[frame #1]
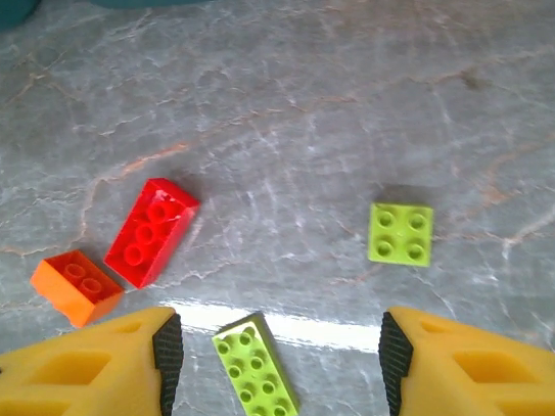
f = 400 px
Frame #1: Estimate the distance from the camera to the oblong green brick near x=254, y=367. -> 24.5cm
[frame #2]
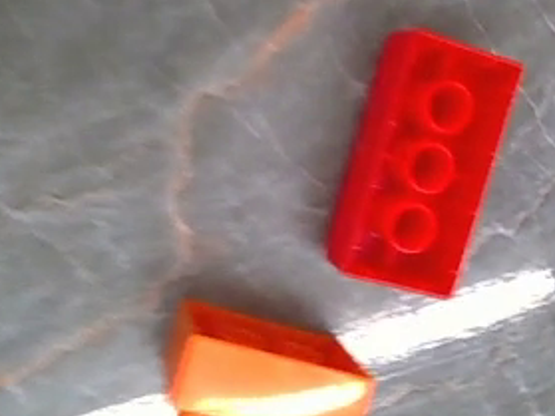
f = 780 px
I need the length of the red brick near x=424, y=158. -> 6.3cm
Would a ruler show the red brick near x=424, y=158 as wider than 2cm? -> Yes
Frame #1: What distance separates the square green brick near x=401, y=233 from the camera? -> 21.3cm
